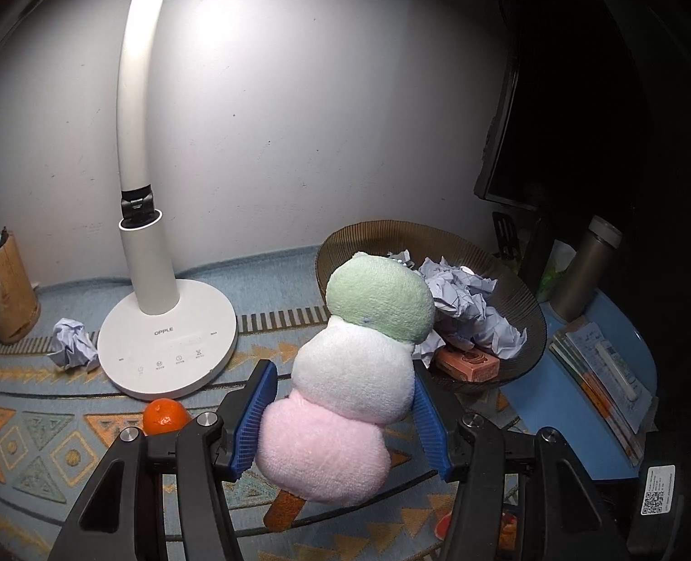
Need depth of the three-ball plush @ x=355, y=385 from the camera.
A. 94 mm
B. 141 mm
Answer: A.
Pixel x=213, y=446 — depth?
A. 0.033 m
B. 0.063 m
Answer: B.
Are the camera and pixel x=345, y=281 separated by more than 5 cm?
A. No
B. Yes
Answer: B.
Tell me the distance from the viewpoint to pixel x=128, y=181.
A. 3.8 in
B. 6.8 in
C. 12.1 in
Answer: B.
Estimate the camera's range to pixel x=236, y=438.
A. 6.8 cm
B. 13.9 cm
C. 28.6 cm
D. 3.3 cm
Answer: A.
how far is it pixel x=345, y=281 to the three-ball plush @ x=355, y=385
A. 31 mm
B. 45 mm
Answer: B.
